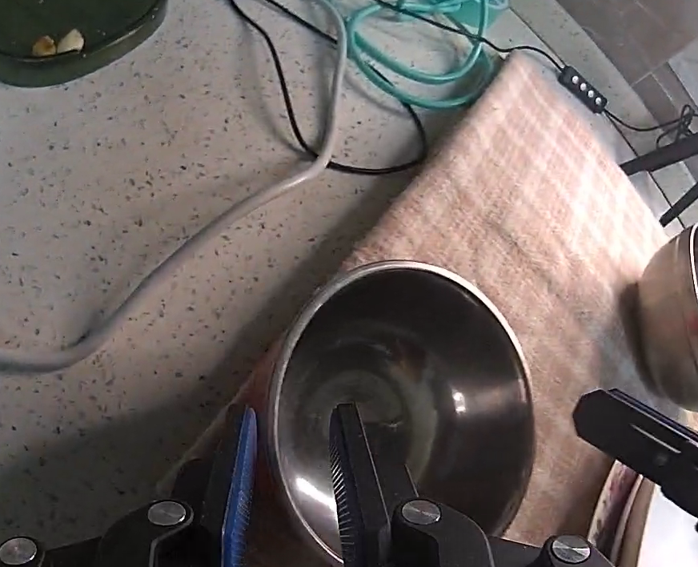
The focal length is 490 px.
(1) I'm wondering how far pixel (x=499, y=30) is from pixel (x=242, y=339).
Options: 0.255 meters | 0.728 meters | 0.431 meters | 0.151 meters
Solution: 0.431 meters
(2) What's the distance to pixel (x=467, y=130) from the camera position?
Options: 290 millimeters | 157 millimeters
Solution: 290 millimeters
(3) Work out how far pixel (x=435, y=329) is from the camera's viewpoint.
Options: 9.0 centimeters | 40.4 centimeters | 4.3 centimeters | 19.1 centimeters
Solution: 19.1 centimeters
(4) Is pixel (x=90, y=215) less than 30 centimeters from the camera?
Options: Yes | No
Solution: Yes
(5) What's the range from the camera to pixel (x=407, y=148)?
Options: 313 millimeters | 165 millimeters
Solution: 313 millimeters
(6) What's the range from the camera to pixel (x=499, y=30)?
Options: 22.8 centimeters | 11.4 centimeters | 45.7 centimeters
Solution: 45.7 centimeters
